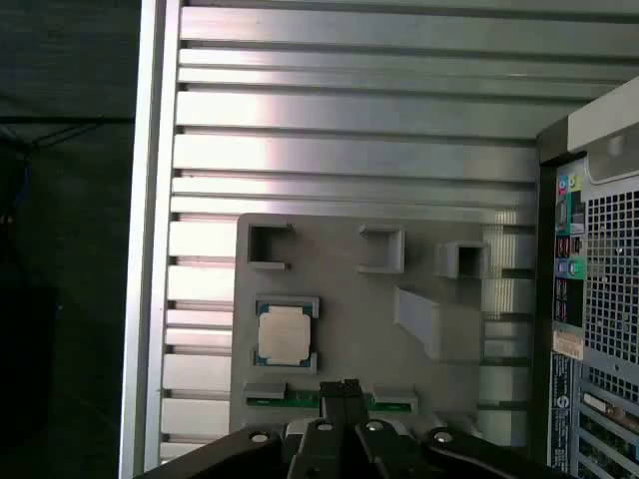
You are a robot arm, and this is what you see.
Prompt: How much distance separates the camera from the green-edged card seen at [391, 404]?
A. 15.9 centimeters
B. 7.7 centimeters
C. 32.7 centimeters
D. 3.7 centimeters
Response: C. 32.7 centimeters

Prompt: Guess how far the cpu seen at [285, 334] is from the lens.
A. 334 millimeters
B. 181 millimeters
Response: A. 334 millimeters

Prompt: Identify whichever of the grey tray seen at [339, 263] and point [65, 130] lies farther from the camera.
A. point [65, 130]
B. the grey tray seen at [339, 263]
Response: A. point [65, 130]

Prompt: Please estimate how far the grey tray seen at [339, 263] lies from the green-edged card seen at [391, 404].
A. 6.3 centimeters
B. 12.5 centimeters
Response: B. 12.5 centimeters

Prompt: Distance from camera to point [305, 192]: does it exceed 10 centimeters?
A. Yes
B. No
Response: A. Yes

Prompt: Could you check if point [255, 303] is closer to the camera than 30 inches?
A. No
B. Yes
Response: B. Yes

